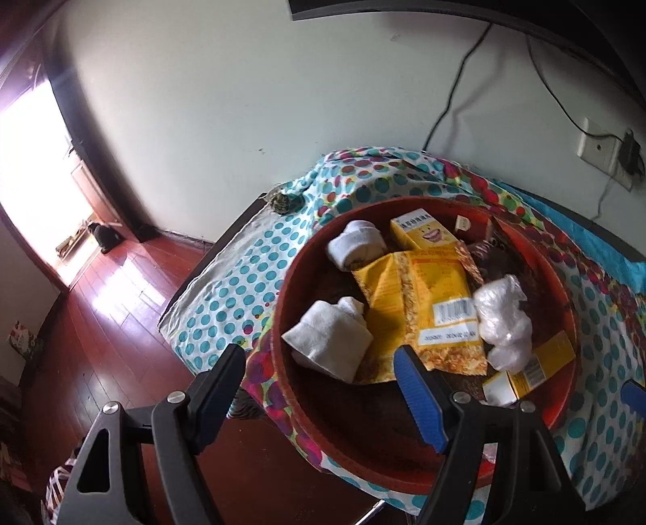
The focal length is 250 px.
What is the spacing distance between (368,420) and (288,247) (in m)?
0.423

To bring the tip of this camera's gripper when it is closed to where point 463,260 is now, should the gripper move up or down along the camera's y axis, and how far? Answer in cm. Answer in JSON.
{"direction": "up", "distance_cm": 5.1}

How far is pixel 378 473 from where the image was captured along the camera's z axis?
12.9 cm

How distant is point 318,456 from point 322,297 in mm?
165

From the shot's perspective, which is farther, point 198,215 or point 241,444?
point 198,215

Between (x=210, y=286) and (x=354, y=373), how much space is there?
1.389 feet

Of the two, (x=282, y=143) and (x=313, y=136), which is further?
(x=282, y=143)

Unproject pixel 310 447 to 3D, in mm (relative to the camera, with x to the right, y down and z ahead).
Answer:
(-8, 150, 186)

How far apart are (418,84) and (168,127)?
2.687 feet

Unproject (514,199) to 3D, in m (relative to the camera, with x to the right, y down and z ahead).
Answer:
(0.318, -0.130, 0.298)

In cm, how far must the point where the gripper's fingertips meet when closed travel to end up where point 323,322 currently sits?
7.4

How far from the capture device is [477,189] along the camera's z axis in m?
0.329

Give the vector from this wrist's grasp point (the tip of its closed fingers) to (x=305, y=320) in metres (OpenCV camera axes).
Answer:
(-0.011, 0.001, 0.082)

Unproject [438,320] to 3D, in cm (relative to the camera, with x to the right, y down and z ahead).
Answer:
(9.6, 3.4, 18.2)

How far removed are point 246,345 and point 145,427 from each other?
37.4 centimetres

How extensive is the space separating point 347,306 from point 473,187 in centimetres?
31.3

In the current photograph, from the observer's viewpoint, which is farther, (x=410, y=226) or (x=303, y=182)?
(x=303, y=182)

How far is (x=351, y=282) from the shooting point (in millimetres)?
279

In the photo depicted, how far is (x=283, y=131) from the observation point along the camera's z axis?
52.2cm

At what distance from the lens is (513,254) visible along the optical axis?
20.6 cm

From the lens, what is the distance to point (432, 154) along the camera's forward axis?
410mm

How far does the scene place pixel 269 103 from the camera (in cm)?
46.9

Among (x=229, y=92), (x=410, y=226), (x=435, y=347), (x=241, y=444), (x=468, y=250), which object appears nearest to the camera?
(x=435, y=347)

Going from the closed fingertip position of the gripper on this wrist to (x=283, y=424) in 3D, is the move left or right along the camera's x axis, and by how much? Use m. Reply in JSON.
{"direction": "left", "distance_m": 0.034}

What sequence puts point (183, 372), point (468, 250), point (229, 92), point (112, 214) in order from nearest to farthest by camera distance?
point (468, 250), point (229, 92), point (183, 372), point (112, 214)

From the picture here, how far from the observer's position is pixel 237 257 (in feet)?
1.842

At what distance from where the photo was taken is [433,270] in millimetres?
198
